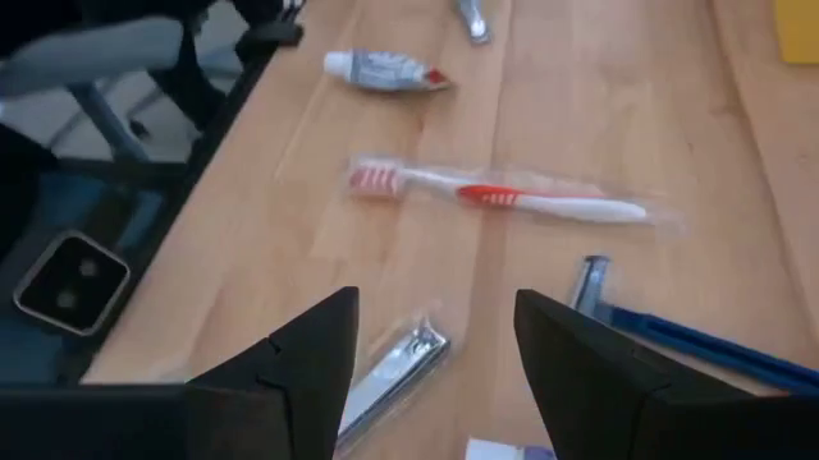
(1) Were this image turned on its side counterclockwise, would the blue handle at (x=783, y=375) be shown below or above the pink-and-white toothbrush at (x=381, y=176)?
1. below
2. above
Solution: 2
(2) If I tell you to grab whichever is farther left in the image, which do you take, the pink-and-white toothbrush at (x=381, y=176) or the blue handle at (x=783, y=375)?
1. the pink-and-white toothbrush
2. the blue handle
Solution: 1
(3) If the pink-and-white toothbrush at (x=381, y=176) is ranked as less distant from the camera than the blue handle at (x=783, y=375), is that ranking correct or wrong?
1. correct
2. wrong
Solution: 2
